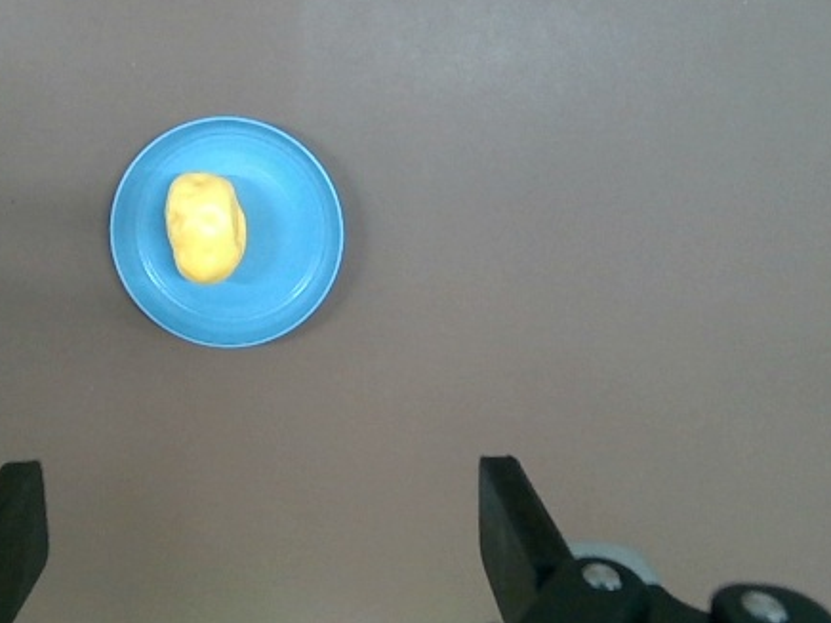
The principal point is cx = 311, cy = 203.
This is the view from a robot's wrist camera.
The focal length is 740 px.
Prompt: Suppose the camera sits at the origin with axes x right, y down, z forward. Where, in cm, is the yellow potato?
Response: -8.3, 1.7, 58.7

